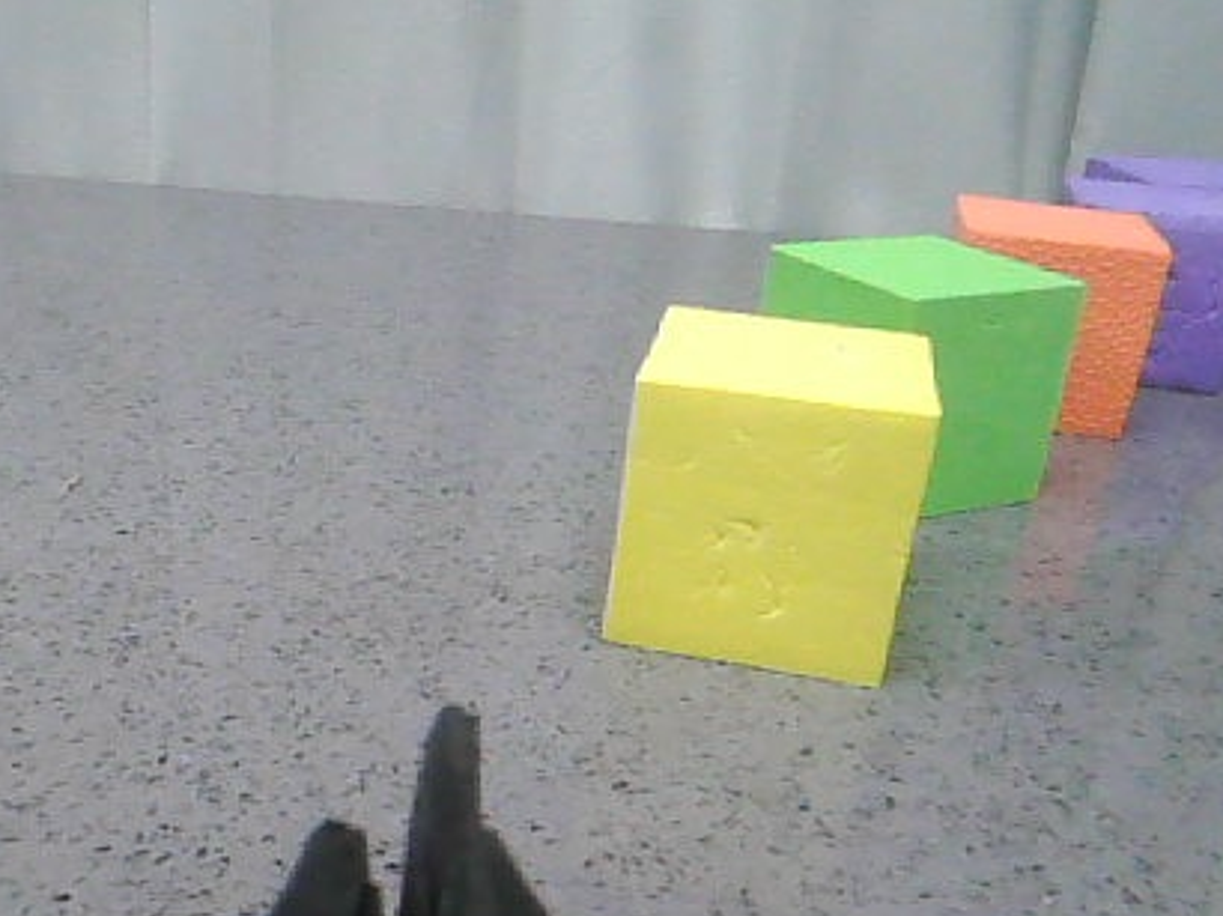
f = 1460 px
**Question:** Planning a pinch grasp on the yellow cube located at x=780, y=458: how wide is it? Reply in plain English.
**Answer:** The yellow cube located at x=780, y=458 is approximately 58 mm in width.

